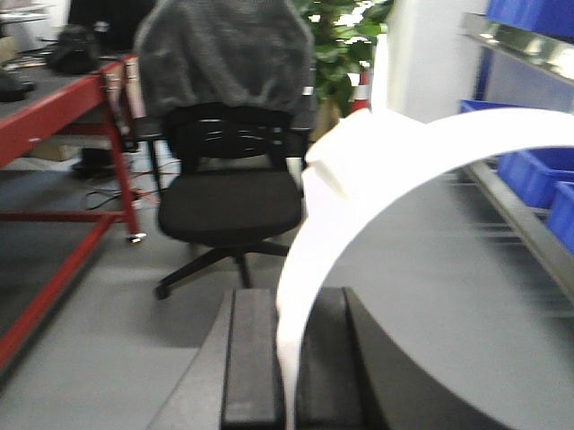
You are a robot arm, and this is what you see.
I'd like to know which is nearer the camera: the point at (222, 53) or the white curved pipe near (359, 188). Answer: The white curved pipe near (359, 188).
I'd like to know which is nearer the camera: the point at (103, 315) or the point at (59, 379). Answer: The point at (59, 379).
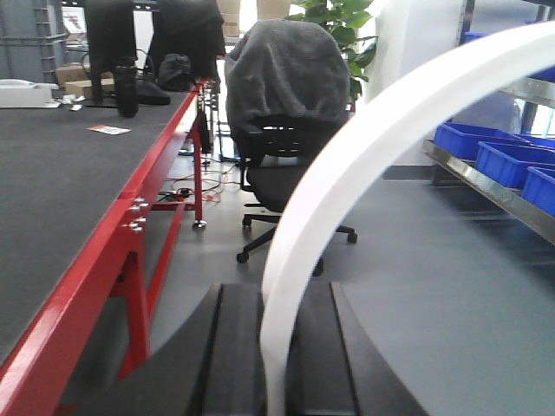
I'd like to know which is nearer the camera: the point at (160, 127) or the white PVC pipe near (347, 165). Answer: The white PVC pipe near (347, 165).
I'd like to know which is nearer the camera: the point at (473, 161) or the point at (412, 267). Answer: The point at (412, 267).
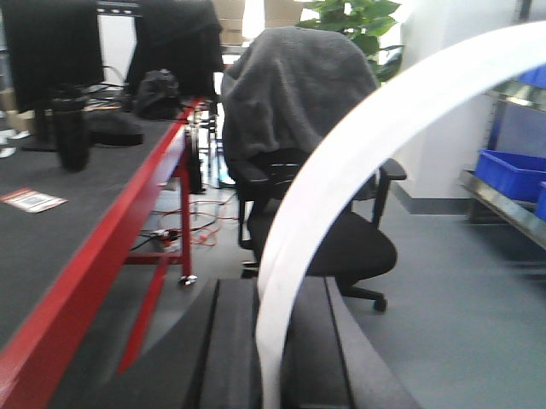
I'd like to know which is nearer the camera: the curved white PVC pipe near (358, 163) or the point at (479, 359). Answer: The curved white PVC pipe near (358, 163).
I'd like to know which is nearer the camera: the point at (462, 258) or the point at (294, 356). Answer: The point at (294, 356).
